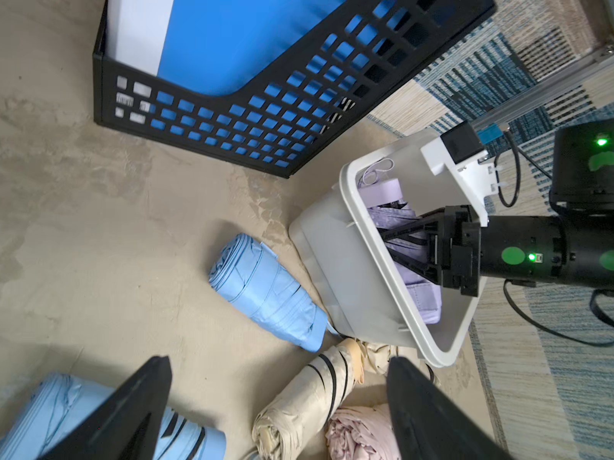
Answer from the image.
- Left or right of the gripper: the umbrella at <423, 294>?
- For the umbrella at <423, 294>, it's right.
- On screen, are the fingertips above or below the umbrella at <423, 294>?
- In the image, the fingertips are below the umbrella at <423, 294>.
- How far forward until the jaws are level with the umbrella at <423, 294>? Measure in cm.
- The umbrella at <423, 294> is 16.9 cm ahead.
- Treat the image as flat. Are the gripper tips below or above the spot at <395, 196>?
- In the image, the gripper tips are below the spot at <395, 196>.
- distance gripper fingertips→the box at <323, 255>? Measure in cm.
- Estimated at 24.1 cm.
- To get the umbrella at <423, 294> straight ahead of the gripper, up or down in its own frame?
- The gripper should go down.
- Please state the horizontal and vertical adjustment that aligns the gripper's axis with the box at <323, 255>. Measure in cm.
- Go 5.4 cm right and 9.5 cm down.
